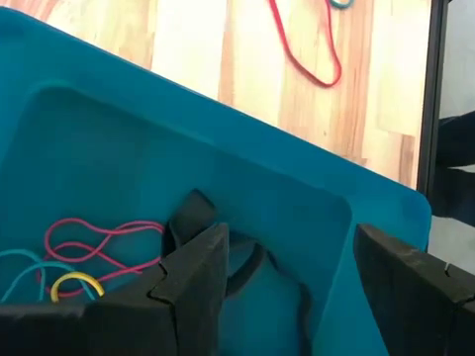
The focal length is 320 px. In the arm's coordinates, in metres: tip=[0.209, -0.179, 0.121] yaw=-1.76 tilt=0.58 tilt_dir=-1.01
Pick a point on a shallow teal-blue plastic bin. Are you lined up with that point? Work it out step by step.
Shallow teal-blue plastic bin: pixel (84, 139)
Spot straight below the gripper: (208, 215)
Gap right in the picture ≈ -0.072 m
Gap up in the picture ≈ 0.046 m
Picture right, in the arm's axes = (cos(yaw), sin(yaw)) = (cos(-1.76), sin(-1.76)) = (-0.188, -0.982)
Picture up, in the arm's axes = (-sin(yaw), cos(yaw)) = (0.982, -0.188)
Move = gap right × picture right + gap up × picture up = -0.072 × (-0.188, -0.982) + 0.046 × (0.982, -0.188) = (0.059, 0.062) m
New position = tip + move = (0.209, -0.179) + (0.059, 0.062) = (0.268, -0.117) m
Length of the move = √(0.059² + 0.062²) = 0.086 m
Lined up (within 0.02 m)? 0.086 ≥ 0.02, so no
